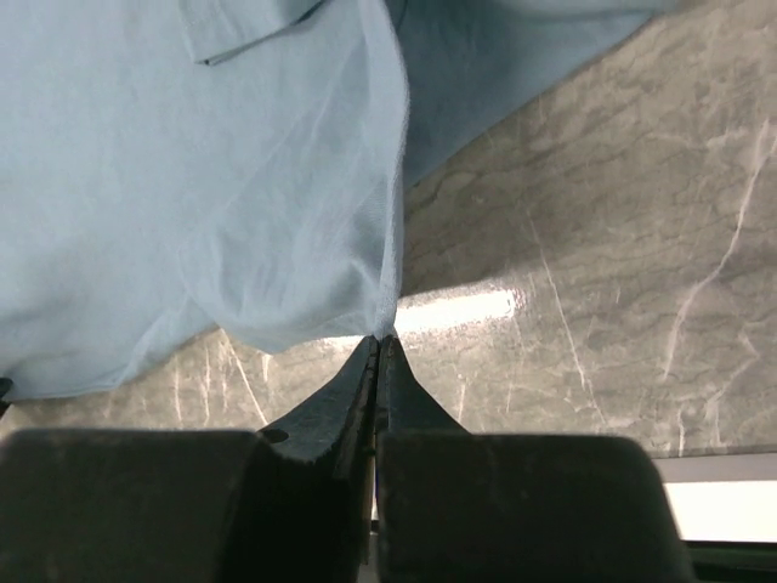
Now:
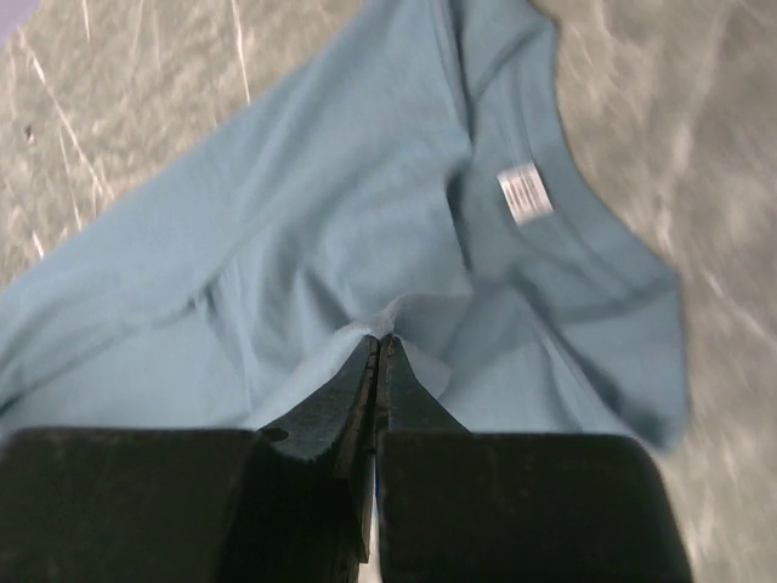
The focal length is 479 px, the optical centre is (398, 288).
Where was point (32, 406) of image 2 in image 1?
out of view
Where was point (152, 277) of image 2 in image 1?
out of view
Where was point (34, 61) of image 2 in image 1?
out of view
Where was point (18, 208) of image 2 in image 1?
out of view
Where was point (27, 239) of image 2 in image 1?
out of view
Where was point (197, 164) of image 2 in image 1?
out of view
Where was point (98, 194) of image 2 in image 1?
out of view
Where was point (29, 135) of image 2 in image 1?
out of view
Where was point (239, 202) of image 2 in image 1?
out of view
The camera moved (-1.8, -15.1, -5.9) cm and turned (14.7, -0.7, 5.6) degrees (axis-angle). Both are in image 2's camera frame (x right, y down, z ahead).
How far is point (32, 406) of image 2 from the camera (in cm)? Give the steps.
Same point in image 1: out of view, so can't triangulate
Depth by eye ≈ 45.0 cm
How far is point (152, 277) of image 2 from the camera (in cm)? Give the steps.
Same point in image 1: out of view, so can't triangulate
Depth by eye ≈ 37.4 cm
